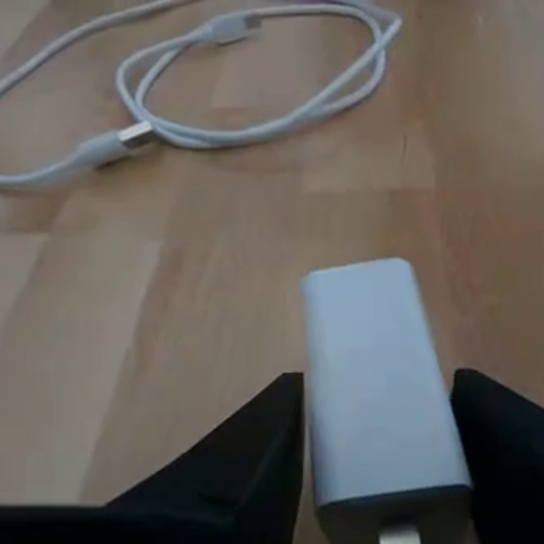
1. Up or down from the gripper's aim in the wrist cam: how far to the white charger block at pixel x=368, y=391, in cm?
Offset is 1.1 centimeters up.
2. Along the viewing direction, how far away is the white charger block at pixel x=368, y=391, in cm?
8.8 centimeters.
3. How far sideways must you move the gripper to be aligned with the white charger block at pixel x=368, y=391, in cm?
Around 0.4 centimeters to the left.
